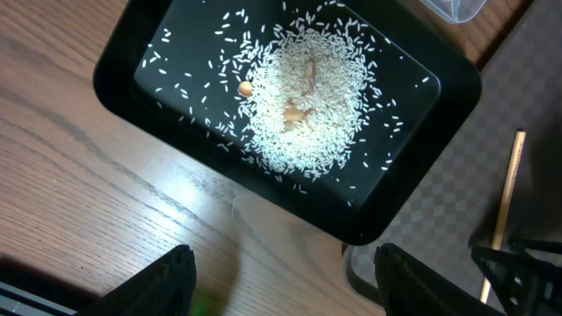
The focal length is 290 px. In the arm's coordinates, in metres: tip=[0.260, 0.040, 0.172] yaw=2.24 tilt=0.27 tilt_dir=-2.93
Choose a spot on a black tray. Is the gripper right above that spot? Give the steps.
Black tray: pixel (437, 101)
Going straight down, the gripper lands at: (258, 153)
Gap right in the image ≈ 0.174 m
Gap up in the image ≈ 0.051 m
Image right, in the arm's axes = (cos(yaw), sin(yaw)) = (cos(2.24), sin(2.24)) = (-0.620, 0.784)
Image up, in the arm's axes = (-sin(yaw), cos(yaw)) = (-0.784, -0.620)
Move = gap right * image right + gap up * image up = 0.174 * (-0.620, 0.784) + 0.051 * (-0.784, -0.620) = (-0.148, 0.105) m
New position = tip + move = (0.260, 0.040) + (-0.148, 0.105) = (0.112, 0.145) m
Distance to move = sqrt((-0.148)^2 + 0.105^2) = 0.181 m
Lined up (within 0.02 m)? 0.181 >= 0.02, so no
